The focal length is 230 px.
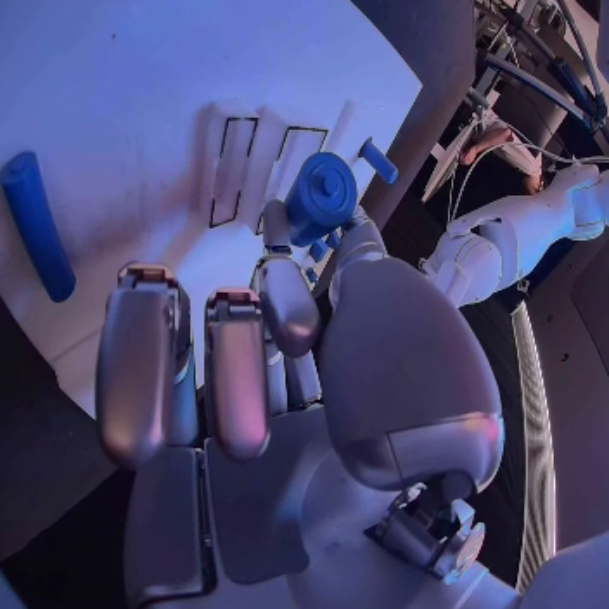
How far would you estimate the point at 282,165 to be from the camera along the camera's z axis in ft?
0.43

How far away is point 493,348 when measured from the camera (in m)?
1.70

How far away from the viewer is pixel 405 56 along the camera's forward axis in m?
0.16

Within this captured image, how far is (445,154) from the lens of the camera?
3.898ft

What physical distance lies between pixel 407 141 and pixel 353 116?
0.23 meters

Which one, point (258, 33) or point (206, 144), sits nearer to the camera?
point (258, 33)

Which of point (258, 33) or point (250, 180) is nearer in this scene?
point (258, 33)

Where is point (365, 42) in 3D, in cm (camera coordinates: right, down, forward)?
(4.2, -15.0, 11.9)

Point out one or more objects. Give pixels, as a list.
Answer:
- blue rod (37, 222)

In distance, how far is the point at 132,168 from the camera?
0.08 meters

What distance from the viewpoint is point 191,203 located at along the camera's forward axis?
4.64 inches

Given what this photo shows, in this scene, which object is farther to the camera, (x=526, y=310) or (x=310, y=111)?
(x=526, y=310)

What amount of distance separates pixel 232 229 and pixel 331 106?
105 millimetres

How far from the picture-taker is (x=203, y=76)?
74 mm

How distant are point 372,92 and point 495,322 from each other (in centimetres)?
270.4

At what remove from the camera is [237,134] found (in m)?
0.10

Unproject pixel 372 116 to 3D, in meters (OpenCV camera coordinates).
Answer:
(0.067, -0.151, 0.195)

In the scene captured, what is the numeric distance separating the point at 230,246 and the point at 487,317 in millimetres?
2594
